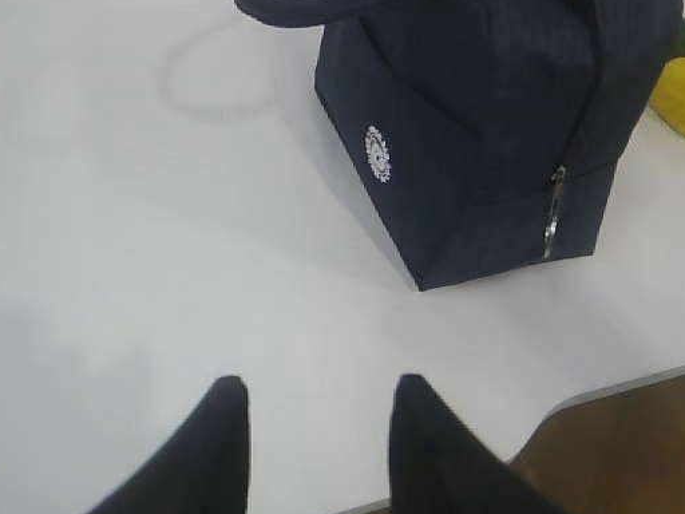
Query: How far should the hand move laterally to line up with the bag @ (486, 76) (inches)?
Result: It comes to 3 in right.
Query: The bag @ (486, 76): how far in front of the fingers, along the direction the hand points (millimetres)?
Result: 200 mm in the pointing direction.
